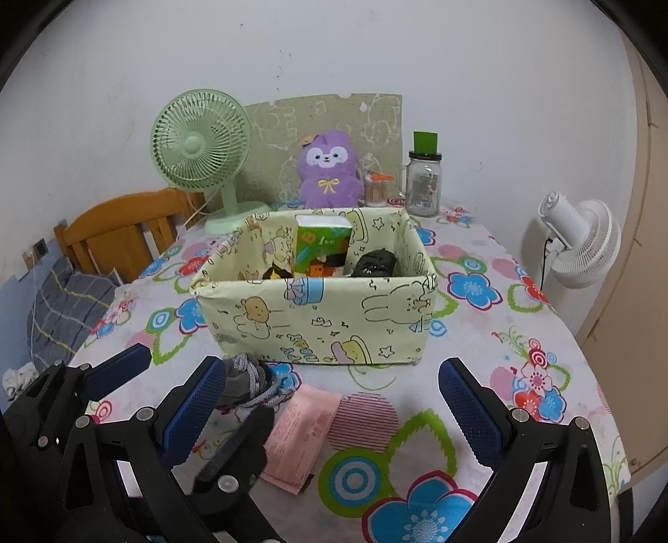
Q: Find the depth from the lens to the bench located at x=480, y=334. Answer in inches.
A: About 9.7 inches from the camera.
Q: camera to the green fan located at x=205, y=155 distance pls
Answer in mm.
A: Roughly 392 millimeters.
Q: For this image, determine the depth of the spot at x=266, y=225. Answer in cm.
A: Its depth is about 31.1 centimeters.
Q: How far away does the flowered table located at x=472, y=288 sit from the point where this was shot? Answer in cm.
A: Close to 31.3 centimeters.
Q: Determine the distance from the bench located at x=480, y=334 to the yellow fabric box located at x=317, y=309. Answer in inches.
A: Best guess: 7.4 inches.
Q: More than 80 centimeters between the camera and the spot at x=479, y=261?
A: no
